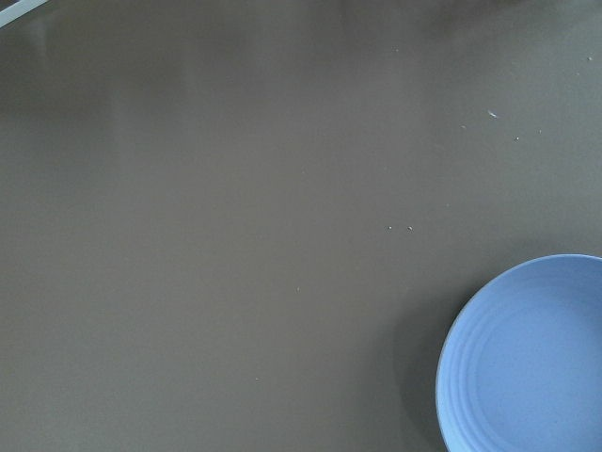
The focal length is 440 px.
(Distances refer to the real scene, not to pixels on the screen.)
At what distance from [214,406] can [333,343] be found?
0.114 m

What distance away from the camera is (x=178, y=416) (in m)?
0.371

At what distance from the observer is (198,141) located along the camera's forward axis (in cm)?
37.2

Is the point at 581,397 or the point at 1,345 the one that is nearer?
the point at 1,345

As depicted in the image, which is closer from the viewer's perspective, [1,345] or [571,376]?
[1,345]

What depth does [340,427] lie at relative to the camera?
37.8 cm

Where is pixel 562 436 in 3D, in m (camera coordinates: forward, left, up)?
(0.385, -0.231, -0.184)

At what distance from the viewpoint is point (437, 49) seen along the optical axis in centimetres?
38.2

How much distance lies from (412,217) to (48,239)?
1.014 ft

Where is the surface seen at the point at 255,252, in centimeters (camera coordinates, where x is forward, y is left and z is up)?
(37.4, 3.9, -2.1)

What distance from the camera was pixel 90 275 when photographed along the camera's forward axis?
367 mm

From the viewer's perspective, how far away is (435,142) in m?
0.382

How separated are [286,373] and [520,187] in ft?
0.857

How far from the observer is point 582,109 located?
388mm

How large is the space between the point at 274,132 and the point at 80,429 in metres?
0.300

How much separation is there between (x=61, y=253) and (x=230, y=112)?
0.607 feet

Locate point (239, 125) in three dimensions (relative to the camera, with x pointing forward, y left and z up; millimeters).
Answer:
(373, 53, 88)

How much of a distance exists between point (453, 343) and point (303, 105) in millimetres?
240

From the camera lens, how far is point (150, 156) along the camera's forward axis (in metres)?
0.370

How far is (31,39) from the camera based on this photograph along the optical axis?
364mm
